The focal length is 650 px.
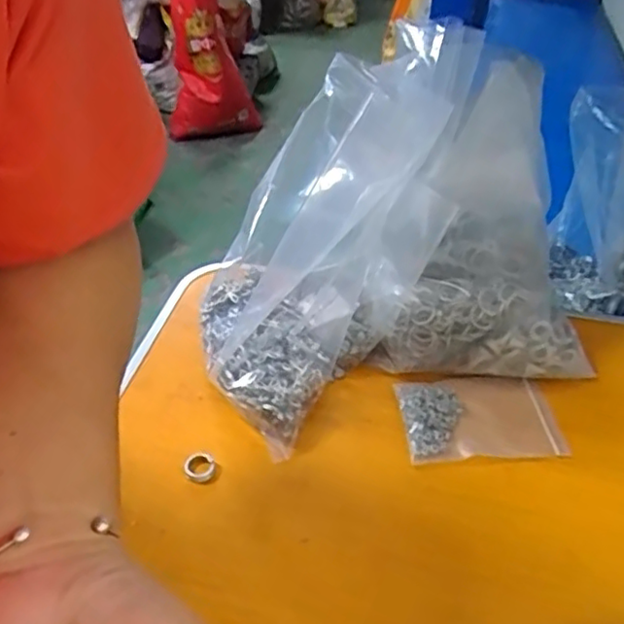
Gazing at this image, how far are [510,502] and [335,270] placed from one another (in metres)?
0.239

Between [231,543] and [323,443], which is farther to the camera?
[323,443]

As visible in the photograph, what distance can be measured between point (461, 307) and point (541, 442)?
0.387ft

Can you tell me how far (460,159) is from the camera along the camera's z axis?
55.3 cm

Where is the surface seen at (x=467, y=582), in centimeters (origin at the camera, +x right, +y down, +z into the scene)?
(9.8, 17.2, 41.4)

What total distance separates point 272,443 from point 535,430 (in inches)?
7.95

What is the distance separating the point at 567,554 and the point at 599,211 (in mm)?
464

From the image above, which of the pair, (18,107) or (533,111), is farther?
(533,111)

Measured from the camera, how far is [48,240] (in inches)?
10.41

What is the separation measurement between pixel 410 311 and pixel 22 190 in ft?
1.143

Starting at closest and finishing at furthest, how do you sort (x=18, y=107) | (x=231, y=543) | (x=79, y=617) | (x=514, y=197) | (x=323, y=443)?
(x=18, y=107), (x=79, y=617), (x=231, y=543), (x=323, y=443), (x=514, y=197)

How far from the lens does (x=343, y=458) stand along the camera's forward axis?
1.603ft

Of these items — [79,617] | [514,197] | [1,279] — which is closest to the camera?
[79,617]

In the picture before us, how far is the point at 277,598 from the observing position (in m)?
0.409

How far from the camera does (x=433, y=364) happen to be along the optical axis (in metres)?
0.539

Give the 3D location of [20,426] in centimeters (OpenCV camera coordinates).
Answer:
(-11.9, 4.7, 26.8)

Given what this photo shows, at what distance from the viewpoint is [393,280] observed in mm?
539

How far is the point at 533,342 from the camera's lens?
0.528 m

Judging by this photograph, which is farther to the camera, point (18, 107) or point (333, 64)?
point (333, 64)

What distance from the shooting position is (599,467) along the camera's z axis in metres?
0.477

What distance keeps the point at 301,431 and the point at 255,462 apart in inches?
1.77

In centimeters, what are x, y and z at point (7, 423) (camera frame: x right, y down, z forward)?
(-12.4, 4.5, 26.6)

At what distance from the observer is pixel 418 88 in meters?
0.483
